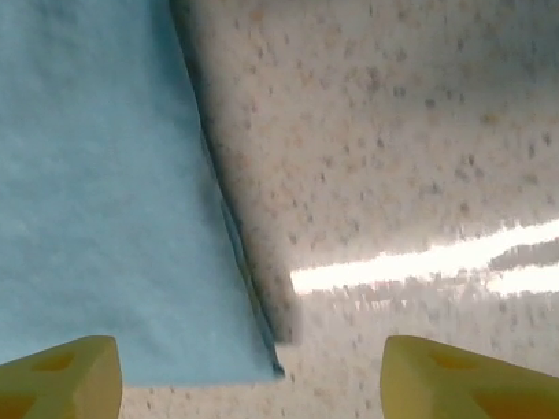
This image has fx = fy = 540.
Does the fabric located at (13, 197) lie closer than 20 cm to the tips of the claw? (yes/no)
yes
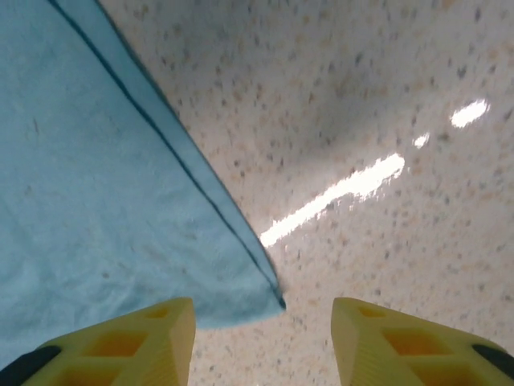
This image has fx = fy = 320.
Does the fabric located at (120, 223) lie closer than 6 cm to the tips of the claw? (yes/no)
no
